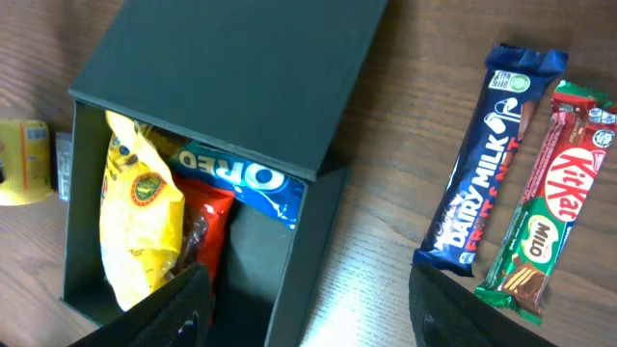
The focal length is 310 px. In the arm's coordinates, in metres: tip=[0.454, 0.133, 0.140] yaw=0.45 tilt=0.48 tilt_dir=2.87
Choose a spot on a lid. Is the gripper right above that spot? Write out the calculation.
Lid: pixel (232, 71)
Spot straight below the gripper: (379, 196)
Error right in the image: about -0.084 m
Error up in the image: about 0.085 m
Image right, in the arm's axes = (cos(yaw), sin(yaw)) = (cos(0.45), sin(0.45)) = (0.900, 0.435)
Image up, in the arm's axes = (-sin(yaw), cos(yaw)) = (-0.435, 0.900)
Move = error right * image right + error up * image up = -0.084 * (0.900, 0.435) + 0.085 * (-0.435, 0.900) = (-0.113, 0.040) m
Target = tip + move = (0.454, 0.133) + (-0.113, 0.040) = (0.341, 0.173) m
Distance to move = sqrt((-0.113)^2 + 0.040^2) = 0.120 m
Lined up (within 0.02 m)? 0.120 >= 0.02, so no
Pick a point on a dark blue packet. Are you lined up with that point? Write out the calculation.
Dark blue packet: pixel (523, 68)
Spot straight below the gripper: (379, 196)
Error right in the image: about 0.080 m
Error up in the image: about 0.083 m
Image right, in the arm's axes = (cos(yaw), sin(yaw)) = (cos(0.45), sin(0.45)) = (0.900, 0.435)
Image up, in the arm's axes = (-sin(yaw), cos(yaw)) = (-0.435, 0.900)
Move = error right * image right + error up * image up = 0.080 * (0.900, 0.435) + 0.083 * (-0.435, 0.900) = (0.036, 0.110) m
Target = tip + move = (0.454, 0.133) + (0.036, 0.110) = (0.490, 0.243) m
Distance to move = sqrt(0.036^2 + 0.110^2) = 0.116 m
Lined up (within 0.02 m)? 0.116 >= 0.02, so no
